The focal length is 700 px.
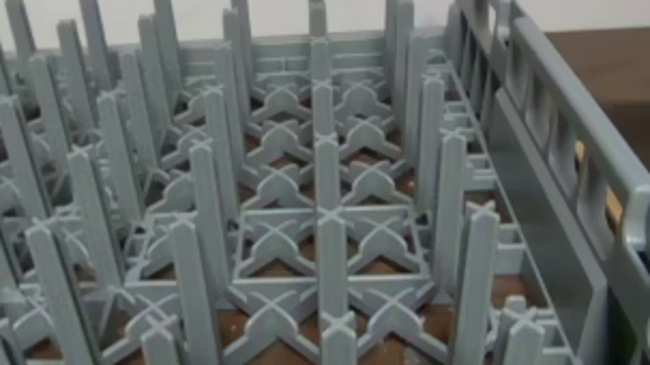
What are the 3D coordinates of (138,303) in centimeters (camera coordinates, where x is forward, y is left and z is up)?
(32.3, 8.8, -5.7)

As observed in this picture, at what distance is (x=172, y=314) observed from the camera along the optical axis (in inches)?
12.35

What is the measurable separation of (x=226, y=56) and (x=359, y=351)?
0.674 feet

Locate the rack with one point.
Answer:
(314, 211)

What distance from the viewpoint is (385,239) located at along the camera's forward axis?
1.149ft

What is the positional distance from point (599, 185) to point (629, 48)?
0.350 m

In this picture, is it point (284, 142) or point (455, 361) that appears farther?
point (284, 142)

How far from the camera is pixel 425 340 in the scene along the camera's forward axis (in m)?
0.304

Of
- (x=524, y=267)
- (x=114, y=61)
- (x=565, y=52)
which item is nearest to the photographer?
(x=524, y=267)

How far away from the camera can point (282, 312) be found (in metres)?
0.310

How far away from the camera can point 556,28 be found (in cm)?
61.3

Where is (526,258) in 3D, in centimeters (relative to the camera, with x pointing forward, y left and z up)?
(34.6, -9.5, -3.6)

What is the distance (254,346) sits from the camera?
1.002 feet

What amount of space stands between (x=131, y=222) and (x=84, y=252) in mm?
33

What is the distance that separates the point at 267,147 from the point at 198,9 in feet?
0.711

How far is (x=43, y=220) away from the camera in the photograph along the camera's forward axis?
0.368 meters

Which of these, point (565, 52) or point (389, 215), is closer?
point (389, 215)

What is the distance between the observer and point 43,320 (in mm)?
306
